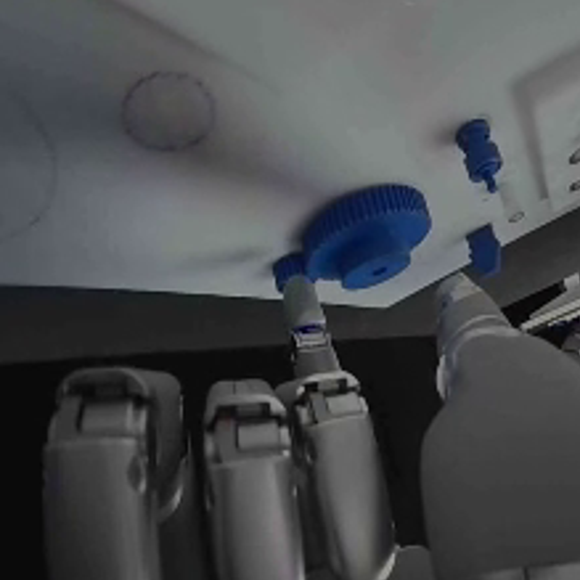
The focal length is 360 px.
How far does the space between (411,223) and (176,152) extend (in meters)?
0.096

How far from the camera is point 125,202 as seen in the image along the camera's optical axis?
10.9 cm

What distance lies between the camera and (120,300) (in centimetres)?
18.4

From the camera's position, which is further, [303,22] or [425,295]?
[425,295]

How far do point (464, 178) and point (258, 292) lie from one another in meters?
0.120

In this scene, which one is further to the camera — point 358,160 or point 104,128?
point 358,160

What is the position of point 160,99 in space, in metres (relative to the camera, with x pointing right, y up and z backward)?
(-0.032, 0.036, -0.082)

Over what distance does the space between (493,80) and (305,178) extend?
0.223 ft

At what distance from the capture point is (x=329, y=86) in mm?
90

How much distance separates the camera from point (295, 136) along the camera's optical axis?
0.105 m

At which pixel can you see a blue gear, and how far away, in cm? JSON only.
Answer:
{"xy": [366, 231], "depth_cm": 14.2}

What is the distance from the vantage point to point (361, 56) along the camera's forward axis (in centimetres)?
8.2

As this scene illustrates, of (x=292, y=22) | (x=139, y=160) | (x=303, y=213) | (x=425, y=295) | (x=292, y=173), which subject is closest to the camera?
(x=292, y=22)

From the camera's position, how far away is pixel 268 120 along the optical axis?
97 millimetres

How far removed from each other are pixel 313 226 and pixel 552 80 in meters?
0.100

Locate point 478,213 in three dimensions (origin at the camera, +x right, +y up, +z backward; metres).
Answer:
(0.104, 0.038, -0.182)

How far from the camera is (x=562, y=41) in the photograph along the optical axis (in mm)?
77

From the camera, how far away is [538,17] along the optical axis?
70 mm
